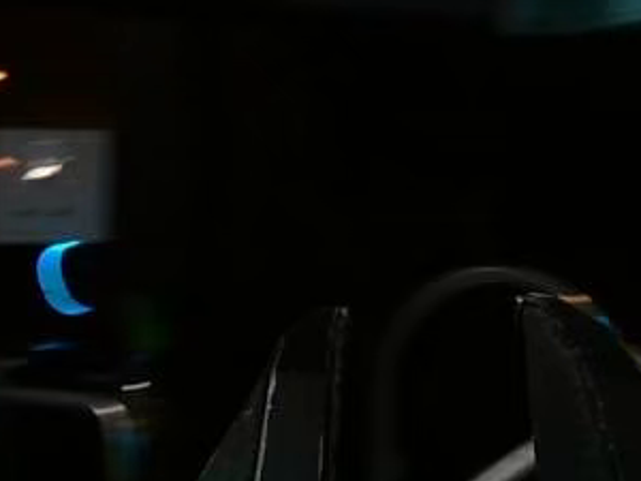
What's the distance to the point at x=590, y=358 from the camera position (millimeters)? 88 millimeters
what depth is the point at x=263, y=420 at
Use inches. 3.3 inches
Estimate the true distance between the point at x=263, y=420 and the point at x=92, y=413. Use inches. 14.3 inches
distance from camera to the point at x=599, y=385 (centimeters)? 8.4 centimeters
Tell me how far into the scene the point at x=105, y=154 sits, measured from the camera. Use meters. 0.605 meters
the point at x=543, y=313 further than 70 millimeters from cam Yes
